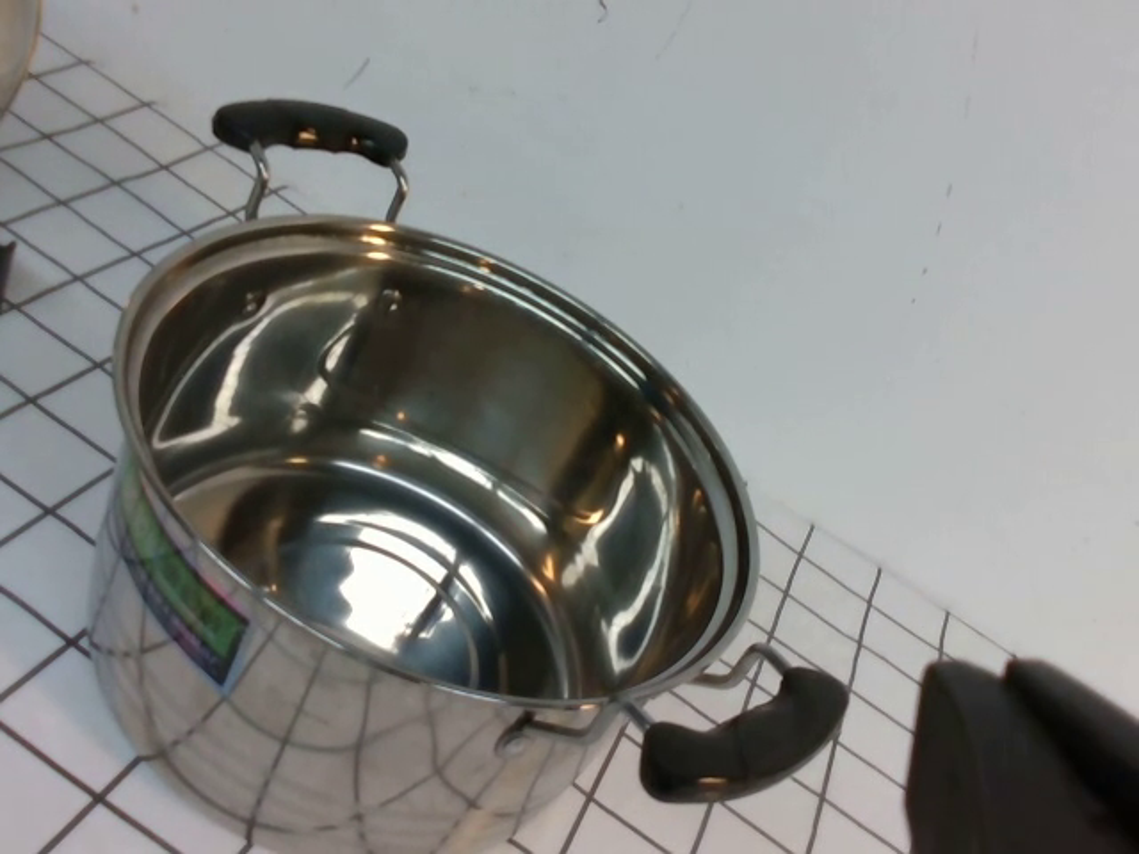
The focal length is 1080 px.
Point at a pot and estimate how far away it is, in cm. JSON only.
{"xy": [424, 529], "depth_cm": 49.2}
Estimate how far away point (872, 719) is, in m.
0.561
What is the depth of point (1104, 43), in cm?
49.2
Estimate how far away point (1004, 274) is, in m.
0.557
